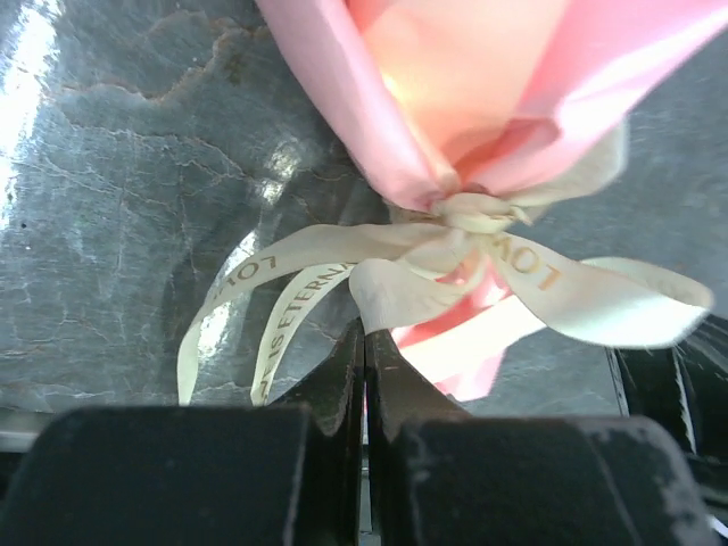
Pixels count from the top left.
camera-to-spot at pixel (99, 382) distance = 19 cm
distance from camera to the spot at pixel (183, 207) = 18 cm
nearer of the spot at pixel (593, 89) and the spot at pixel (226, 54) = the spot at pixel (593, 89)
